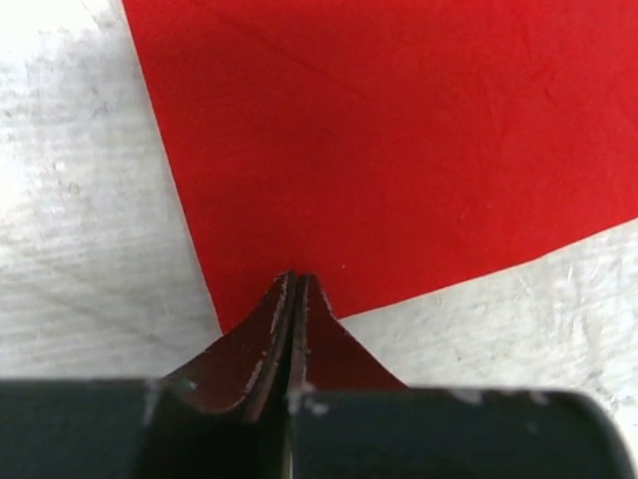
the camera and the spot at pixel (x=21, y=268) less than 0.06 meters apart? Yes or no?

no

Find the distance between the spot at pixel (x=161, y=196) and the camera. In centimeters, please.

around 13.4 centimeters

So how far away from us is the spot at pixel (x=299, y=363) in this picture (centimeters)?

around 8.5 centimeters

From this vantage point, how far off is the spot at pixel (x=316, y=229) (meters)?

around 0.150 meters

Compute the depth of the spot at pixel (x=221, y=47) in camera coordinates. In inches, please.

around 5.0 inches

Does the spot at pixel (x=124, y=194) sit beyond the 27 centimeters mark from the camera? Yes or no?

no

